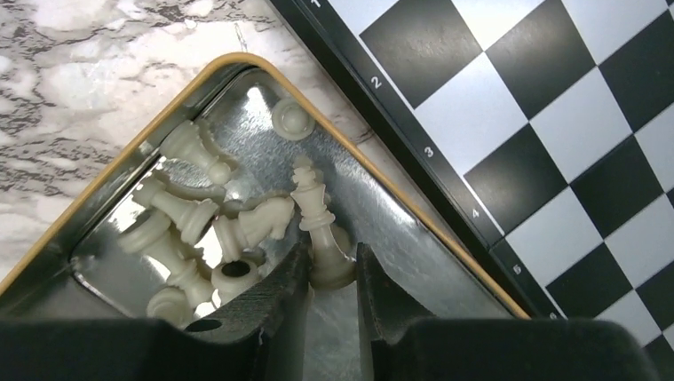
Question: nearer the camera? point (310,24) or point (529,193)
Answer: point (310,24)

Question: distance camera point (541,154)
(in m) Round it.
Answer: 0.14 meters

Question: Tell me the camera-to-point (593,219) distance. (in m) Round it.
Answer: 0.15 meters

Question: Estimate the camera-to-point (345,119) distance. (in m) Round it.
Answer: 0.15 meters

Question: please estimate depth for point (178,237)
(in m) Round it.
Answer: 0.14 meters

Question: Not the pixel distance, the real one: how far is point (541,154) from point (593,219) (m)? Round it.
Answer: 0.04 meters

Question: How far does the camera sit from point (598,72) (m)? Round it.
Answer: 0.14 meters

